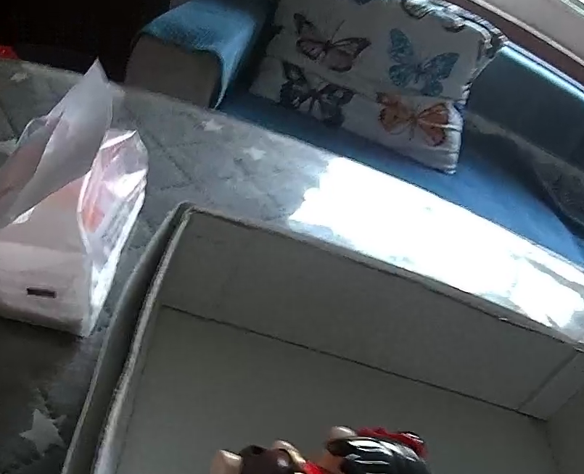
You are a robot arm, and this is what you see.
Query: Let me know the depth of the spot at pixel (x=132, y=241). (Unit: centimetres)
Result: Roughly 33.5 cm from the viewpoint.
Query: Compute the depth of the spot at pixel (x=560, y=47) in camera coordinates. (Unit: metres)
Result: The spot at pixel (x=560, y=47) sits about 1.979 m away.
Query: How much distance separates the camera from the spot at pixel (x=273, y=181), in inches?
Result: It's 17.7 in away.
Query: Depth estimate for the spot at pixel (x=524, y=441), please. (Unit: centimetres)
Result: I'd estimate 31.0 cm.
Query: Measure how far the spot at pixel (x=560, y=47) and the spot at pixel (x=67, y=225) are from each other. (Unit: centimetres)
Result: Around 227.4 cm.
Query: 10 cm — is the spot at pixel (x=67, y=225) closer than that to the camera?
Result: no
